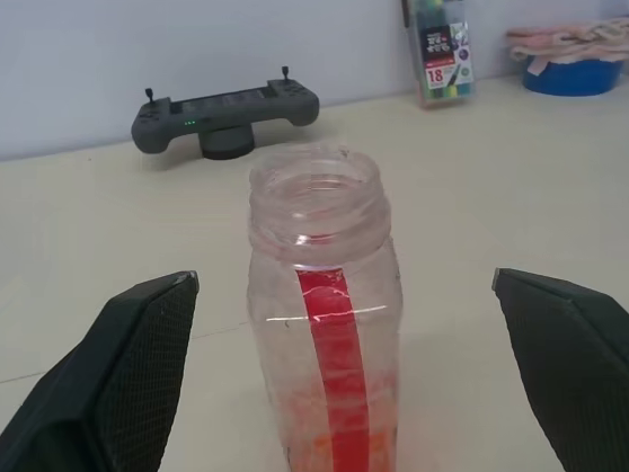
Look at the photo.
measured depth of the surface at x=131, y=368 (cm):
6.6
farther from camera (the surface at x=408, y=27 vs the surface at x=293, y=107):
surface at x=408, y=27
nearest pick (the surface at x=272, y=136, the surface at x=125, y=328):
surface at x=125, y=328
the surface at x=219, y=96 range from camera (cm):
55.6
distance from the surface at x=272, y=136 to the surface at x=131, y=368 (cm):
53.1
depth at the surface at x=572, y=450 (cm):
7.4
